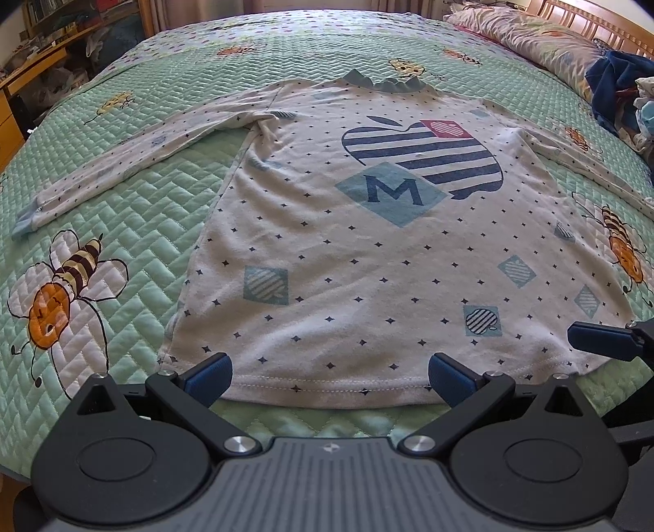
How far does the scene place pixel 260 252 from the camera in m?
0.206

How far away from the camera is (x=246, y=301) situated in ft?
0.614

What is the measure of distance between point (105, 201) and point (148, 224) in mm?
92

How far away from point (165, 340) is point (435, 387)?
0.157 m

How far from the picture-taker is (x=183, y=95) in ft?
1.287

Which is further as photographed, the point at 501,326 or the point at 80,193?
the point at 80,193

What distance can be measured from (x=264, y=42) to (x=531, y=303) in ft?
2.627

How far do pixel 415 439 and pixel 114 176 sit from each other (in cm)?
36.7

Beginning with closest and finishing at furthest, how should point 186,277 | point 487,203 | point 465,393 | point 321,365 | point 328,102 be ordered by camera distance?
1. point 465,393
2. point 321,365
3. point 186,277
4. point 487,203
5. point 328,102

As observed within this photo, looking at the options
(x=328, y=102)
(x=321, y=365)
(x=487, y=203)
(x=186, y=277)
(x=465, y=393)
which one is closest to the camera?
(x=465, y=393)

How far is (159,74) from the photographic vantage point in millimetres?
479

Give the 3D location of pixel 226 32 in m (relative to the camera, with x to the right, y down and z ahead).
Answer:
(-0.359, -0.859, 0.741)

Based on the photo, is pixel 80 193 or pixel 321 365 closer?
pixel 321 365

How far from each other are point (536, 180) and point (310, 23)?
98.0 centimetres

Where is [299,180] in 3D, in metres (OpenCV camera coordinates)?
(-0.026, -0.086, 0.246)

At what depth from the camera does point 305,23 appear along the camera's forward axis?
782 mm

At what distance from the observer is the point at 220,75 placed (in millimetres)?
436

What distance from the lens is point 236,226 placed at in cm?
21.8

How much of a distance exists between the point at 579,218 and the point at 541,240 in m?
0.084

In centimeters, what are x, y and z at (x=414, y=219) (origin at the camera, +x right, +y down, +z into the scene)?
(6.5, -4.9, 22.7)

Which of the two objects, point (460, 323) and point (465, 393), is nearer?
point (465, 393)

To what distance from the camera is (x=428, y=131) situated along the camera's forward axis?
308 millimetres

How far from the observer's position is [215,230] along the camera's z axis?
21.4 cm
